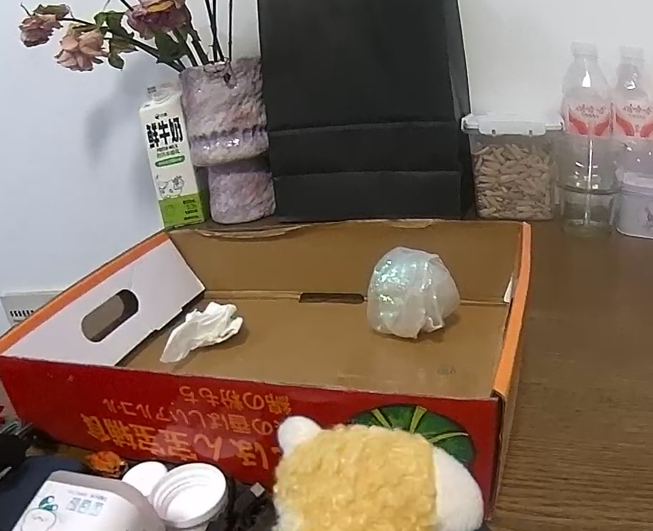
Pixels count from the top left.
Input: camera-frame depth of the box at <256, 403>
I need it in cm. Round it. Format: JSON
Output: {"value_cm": 22}
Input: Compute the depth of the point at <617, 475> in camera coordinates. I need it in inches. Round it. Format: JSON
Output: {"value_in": 9}
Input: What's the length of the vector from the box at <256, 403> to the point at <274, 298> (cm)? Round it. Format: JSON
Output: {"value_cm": 25}
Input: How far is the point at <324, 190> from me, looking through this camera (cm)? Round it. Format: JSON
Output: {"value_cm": 69}
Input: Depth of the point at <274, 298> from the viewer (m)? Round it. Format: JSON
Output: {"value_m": 0.47}
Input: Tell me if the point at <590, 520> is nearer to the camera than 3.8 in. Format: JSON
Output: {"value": false}
